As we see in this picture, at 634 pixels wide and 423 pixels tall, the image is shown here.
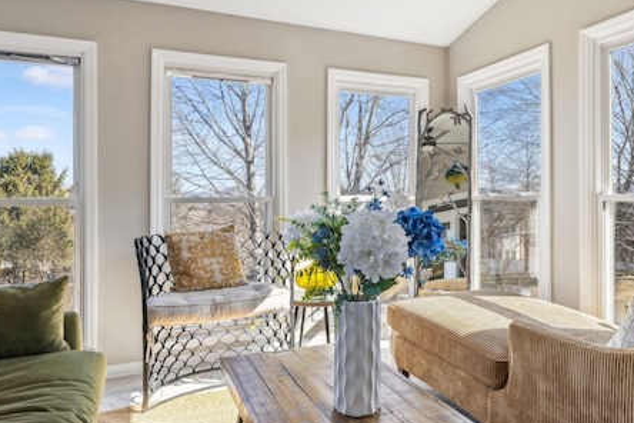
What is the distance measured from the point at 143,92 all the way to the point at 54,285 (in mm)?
1491

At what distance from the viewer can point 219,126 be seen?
11.9ft

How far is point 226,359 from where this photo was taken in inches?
82.4

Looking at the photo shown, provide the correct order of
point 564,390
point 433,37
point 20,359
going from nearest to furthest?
point 564,390 < point 20,359 < point 433,37

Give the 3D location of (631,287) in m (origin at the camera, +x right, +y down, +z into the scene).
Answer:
(1.80, 0.44, 2.79)

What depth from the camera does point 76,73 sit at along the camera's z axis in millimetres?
3245

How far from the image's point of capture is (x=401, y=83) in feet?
13.3

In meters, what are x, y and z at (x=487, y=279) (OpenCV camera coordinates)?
(1.35, 0.53, 3.89)

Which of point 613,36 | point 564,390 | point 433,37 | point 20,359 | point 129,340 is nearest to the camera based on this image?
point 564,390

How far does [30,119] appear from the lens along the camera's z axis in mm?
3172

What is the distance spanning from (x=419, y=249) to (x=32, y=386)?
1474mm

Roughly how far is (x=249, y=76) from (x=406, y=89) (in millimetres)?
1327

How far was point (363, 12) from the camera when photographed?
3.64 meters

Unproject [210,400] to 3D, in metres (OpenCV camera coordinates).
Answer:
(-0.60, 1.08, 2.88)

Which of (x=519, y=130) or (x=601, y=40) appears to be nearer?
(x=601, y=40)

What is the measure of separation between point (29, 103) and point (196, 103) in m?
1.03

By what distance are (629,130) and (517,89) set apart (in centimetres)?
96

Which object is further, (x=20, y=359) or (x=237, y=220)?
(x=237, y=220)

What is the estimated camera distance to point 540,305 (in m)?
2.85

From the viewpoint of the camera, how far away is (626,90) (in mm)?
2787

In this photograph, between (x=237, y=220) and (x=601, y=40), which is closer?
(x=601, y=40)

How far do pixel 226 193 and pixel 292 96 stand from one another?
88cm

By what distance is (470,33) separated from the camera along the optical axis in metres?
3.93
